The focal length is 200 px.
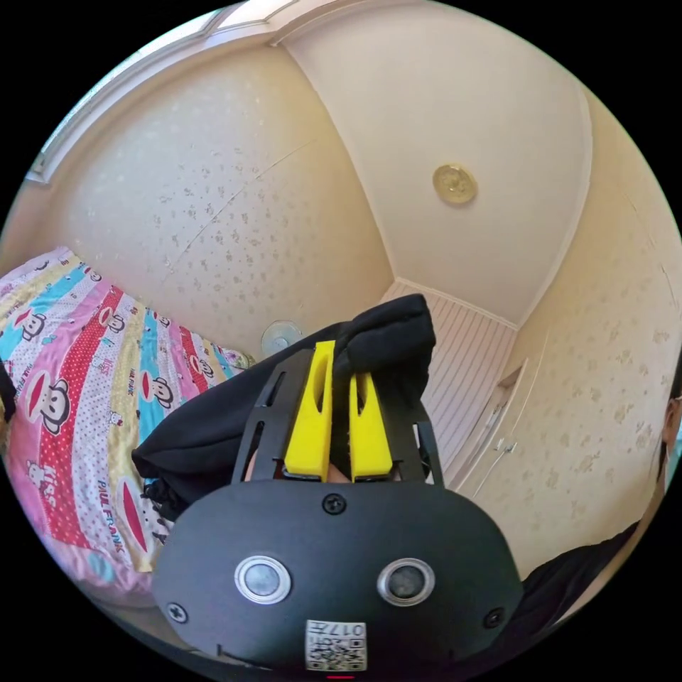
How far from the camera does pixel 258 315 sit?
2031 millimetres

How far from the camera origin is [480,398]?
2.33 meters

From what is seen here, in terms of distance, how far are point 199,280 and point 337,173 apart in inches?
71.22

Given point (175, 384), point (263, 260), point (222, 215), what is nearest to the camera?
point (175, 384)

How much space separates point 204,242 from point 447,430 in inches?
133.25

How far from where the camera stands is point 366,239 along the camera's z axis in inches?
99.16

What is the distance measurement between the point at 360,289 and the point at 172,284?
7.864 feet

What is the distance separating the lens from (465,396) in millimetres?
2402

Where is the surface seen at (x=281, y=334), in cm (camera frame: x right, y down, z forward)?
(-59.0, -14.0, 184.4)

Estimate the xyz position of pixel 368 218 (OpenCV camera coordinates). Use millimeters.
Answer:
(322, -1738, 2347)

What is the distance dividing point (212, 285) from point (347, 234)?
1.67 m

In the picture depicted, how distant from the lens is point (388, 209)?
2128 millimetres

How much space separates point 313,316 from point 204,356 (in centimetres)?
144.4

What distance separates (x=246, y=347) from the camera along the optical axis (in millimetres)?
2089

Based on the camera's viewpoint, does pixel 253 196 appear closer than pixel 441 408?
Yes

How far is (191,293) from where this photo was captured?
4.683 feet

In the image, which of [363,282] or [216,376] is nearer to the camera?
[216,376]

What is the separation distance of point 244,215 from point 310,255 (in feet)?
2.85

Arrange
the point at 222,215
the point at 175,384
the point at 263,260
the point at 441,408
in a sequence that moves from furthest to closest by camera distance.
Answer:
the point at 441,408
the point at 263,260
the point at 222,215
the point at 175,384

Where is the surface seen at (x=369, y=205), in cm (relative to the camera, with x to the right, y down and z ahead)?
(33.8, -189.1, 225.6)

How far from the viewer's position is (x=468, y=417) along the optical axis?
90.87 inches

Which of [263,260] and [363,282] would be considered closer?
[263,260]

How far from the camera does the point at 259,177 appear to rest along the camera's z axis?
128.7 centimetres
